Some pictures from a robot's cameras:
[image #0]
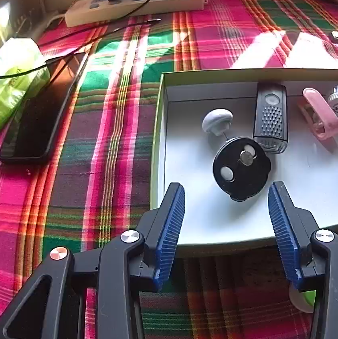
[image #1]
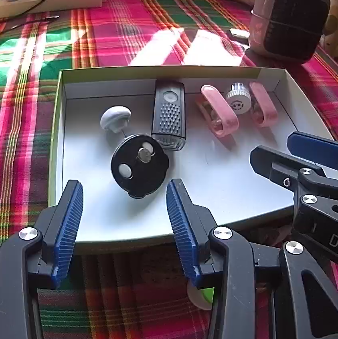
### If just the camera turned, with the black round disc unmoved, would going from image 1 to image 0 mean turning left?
yes

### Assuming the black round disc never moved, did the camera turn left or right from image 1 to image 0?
left

